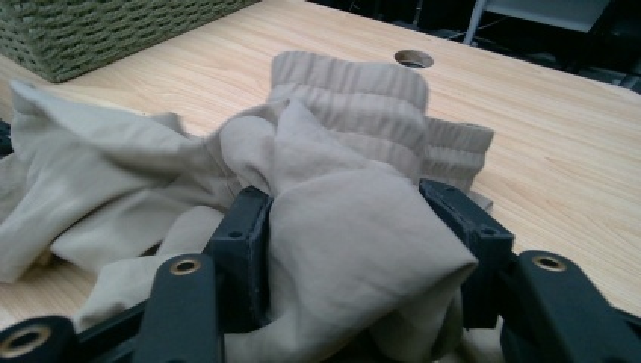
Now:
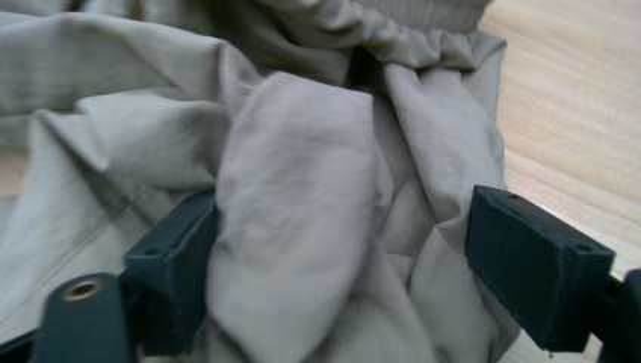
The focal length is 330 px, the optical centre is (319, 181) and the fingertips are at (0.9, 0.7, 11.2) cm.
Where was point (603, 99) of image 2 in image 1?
[549, 244]
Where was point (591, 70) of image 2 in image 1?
[539, 220]
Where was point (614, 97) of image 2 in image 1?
[556, 243]
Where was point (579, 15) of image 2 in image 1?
[527, 171]
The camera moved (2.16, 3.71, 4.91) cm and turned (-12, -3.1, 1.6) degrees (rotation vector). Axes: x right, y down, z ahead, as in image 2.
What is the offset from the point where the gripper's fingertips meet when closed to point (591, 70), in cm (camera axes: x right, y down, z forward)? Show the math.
Same point in image 1: (539, 220)
Lens distortion: small
Corrected for the turn = (539, 220) rotated by (12, 3.1, -1.6) degrees = (566, 144)
Disparity in y = 144 - 70 = 74 px
Pixels from centre = 144 - 181 = -37 px
Depth = (focal length * move down - pixels from centre * move ahead) / disparity = (330 * 3.71 - (-37) * 4.91) / 74 = (1224.3 - (-181.67)) / 74 = 1405.97 / 74 = 19.0 cm
Right of the camera ~ 15.9 cm
Down from the camera ~ -6.4 cm
Offset = (right, down, depth) - fingertips = (15.9, -6.4, 19.0) - (0.9, 0.7, 11.2) = (15.0, -7.1, 7.8) cm
Would closing now pinch that exact spot? no
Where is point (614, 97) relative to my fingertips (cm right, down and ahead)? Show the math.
Same point in image 1: (556, 243)
Lens distortion: small
Corrected for the turn = (556, 243) rotated by (12, 3.1, -1.6) degrees = (581, 167)
Disparity in y = 167 - 97 = 70 px
Pixels from centre = 167 - 181 = -14 px
Depth = (focal length * move down - pixels from centre * move ahead) / disparity = (330 * 3.71 - (-14) * 4.91) / 70 = (1224.3 - (-68.74)) / 70 = 1293.04 / 70 = 18.5 cm
Right of the camera ~ 16.7 cm
Down from the camera ~ -4.7 cm
Offset = (right, down, depth) - fingertips = (16.7, -4.7, 18.5) - (0.9, 0.7, 11.2) = (15.8, -5.4, 7.3) cm
Would closing now pinch that exact spot? no
